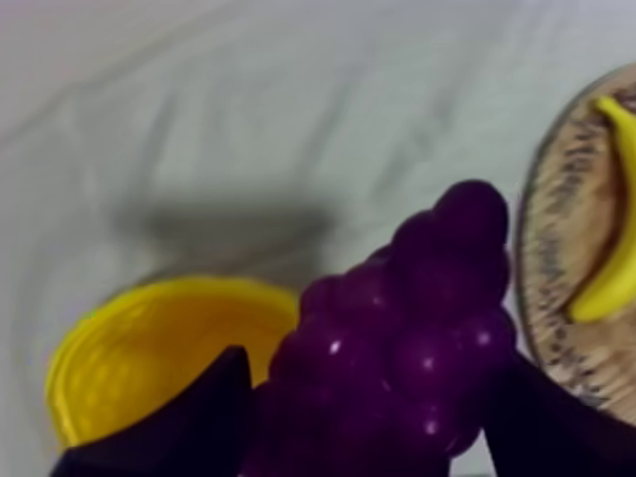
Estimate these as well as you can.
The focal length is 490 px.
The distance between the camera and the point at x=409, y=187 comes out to 34.7 centimeters.
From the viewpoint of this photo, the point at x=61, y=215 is 40.5 centimeters away.
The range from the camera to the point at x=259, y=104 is 37.3 centimeters.
